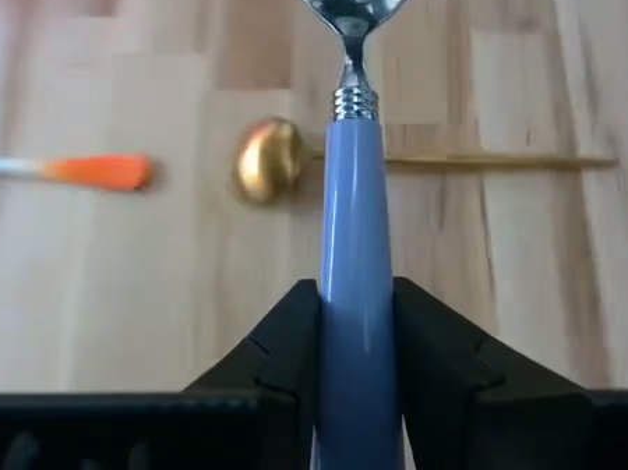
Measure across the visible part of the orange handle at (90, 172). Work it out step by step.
Actual size ≈ 5.1 cm
Opposite edges: (45, 172), (152, 172)
Apparent size = 152 − 45 = 107 px
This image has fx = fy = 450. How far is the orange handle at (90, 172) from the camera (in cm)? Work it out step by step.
Depth = focal length × actual size / apparent size = 450 × 5.1 / 107 = 21.4 cm
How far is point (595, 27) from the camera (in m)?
0.215
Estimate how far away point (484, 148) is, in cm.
20.3
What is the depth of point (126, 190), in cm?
20.5
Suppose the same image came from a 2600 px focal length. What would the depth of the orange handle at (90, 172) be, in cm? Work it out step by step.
Depth = focal length × actual size / apparent size = 2600 × 5.1 / 107 = 123.9 cm
